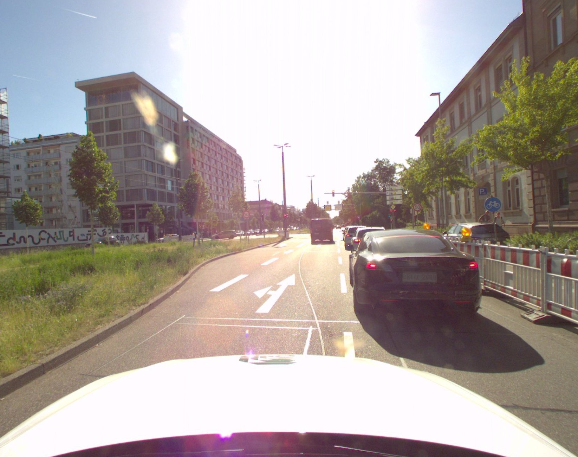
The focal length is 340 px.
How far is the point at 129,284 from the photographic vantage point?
8.57m

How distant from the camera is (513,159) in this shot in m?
12.6

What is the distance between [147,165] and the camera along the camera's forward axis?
71.5 m

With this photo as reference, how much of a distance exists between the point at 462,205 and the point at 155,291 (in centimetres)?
2995

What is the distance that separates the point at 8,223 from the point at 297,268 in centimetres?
4891

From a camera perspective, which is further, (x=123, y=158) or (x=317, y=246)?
(x=123, y=158)

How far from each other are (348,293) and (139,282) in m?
5.16

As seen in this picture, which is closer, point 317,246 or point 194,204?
point 194,204

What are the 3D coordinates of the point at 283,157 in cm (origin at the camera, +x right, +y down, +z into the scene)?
(-90, -930, 4531)

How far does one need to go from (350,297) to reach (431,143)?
18.9 meters

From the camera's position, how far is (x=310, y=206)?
263ft

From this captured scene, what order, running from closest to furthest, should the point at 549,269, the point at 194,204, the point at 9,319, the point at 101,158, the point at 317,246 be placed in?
the point at 9,319 → the point at 549,269 → the point at 101,158 → the point at 194,204 → the point at 317,246

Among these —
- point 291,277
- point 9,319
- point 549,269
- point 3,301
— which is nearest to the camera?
point 9,319

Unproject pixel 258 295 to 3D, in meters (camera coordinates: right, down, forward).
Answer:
(-0.73, 1.50, 7.68)

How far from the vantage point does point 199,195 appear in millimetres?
22425

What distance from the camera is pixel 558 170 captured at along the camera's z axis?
59.0ft

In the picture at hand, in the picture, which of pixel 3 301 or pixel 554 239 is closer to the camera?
pixel 3 301

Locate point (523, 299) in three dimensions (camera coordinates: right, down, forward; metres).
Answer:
(3.97, 1.19, 6.19)

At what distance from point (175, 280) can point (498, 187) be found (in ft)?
76.1

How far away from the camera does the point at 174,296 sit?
7673 mm

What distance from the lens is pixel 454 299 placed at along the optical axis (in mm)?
5032

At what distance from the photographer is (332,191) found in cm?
4332

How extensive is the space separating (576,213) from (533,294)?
14038 millimetres
